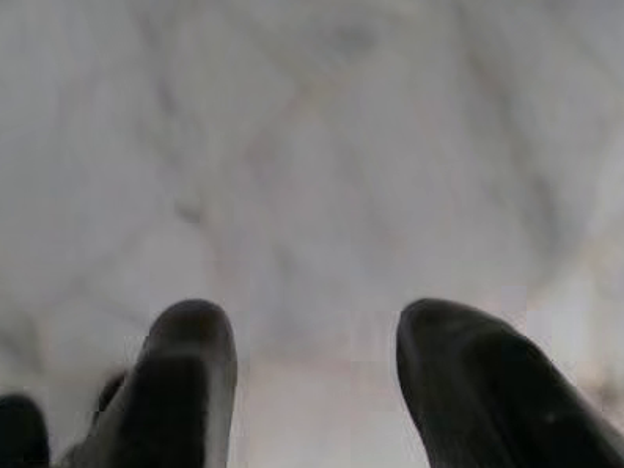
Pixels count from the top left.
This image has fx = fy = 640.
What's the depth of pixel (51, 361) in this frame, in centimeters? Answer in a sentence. Measured from the camera, pixel (51, 361) is 63.9 centimeters away.
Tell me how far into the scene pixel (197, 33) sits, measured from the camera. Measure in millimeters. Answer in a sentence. The camera sees pixel (197, 33) at a depth of 705 millimeters.
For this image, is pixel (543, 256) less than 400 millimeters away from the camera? nope
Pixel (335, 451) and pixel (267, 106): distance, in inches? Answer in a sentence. The distance separating pixel (335, 451) and pixel (267, 106) is roughly 14.7 inches.
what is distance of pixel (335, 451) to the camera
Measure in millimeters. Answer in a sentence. Pixel (335, 451) has a depth from the camera of 650 millimeters.
